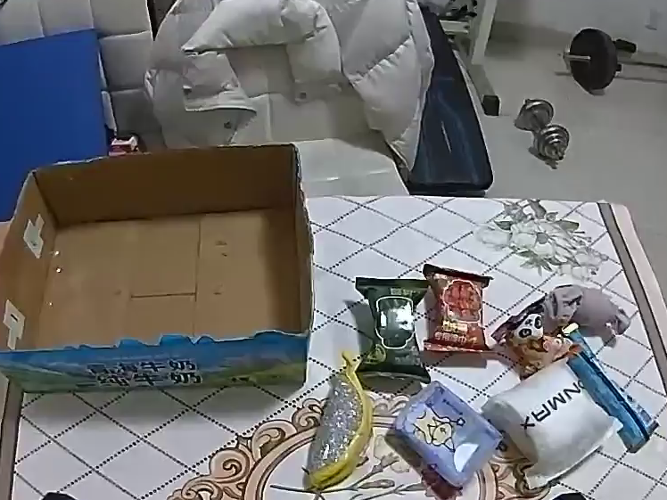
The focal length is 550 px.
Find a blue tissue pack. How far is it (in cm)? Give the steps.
Position in the image: (444, 431)
Opposite edges: (407, 404), (481, 467)
Size in pixels = sqrt((481 - 407)^2 + (467 - 404)^2) = 97 px
Physical size ≈ 9.5 cm
Distance from the camera = focal length * physical size / size in pixels = 550 * 9.5 / 97 = 53.9 cm
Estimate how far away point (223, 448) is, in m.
0.529
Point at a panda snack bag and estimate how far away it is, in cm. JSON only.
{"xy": [533, 342], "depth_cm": 55.1}
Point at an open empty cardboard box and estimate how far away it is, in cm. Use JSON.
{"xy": [168, 275], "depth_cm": 61.4}
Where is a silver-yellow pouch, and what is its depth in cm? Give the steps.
Position in the image: (339, 422)
Opposite edges: (326, 488), (360, 379)
Size in pixels = sqrt((360 - 326)^2 + (488 - 379)^2) = 114 px
Physical size ≈ 11.0 cm
Distance from the camera = focal length * physical size / size in pixels = 550 * 11.0 / 114 = 53.1 cm
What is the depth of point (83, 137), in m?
0.968
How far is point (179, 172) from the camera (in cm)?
59.9
